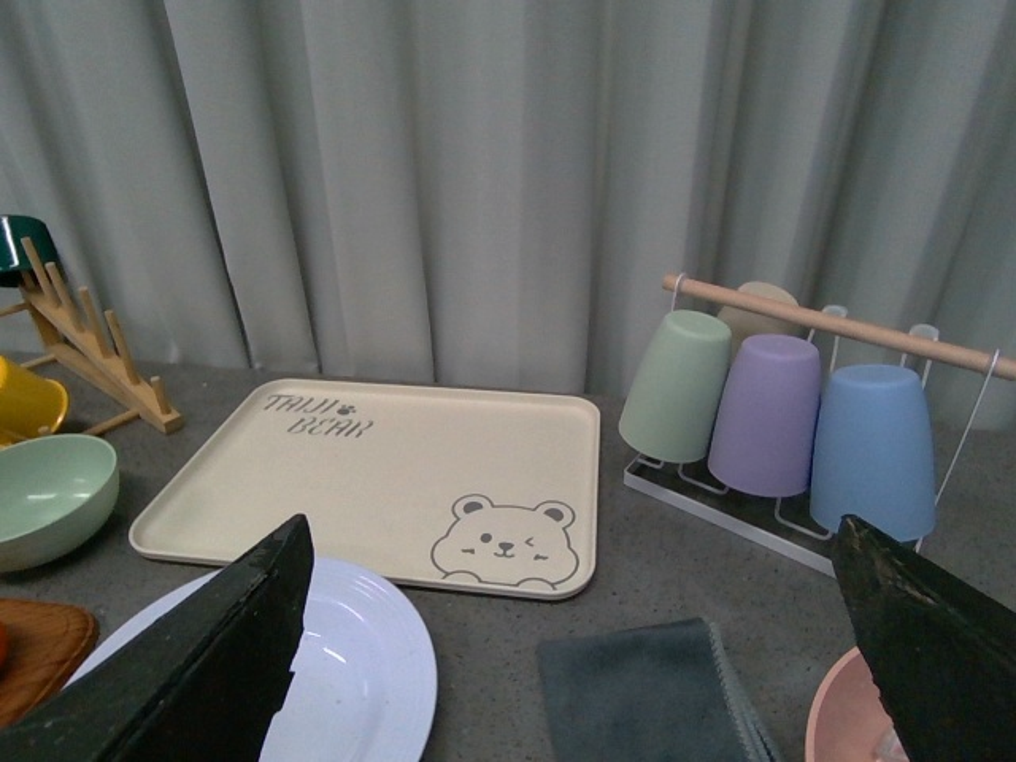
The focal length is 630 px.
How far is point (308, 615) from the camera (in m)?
0.430
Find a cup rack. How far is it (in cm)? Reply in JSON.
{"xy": [781, 527], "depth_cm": 51.4}
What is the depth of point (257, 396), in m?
0.711
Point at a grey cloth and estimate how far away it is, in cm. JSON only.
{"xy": [646, 694], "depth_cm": 38.7}
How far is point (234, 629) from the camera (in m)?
0.076
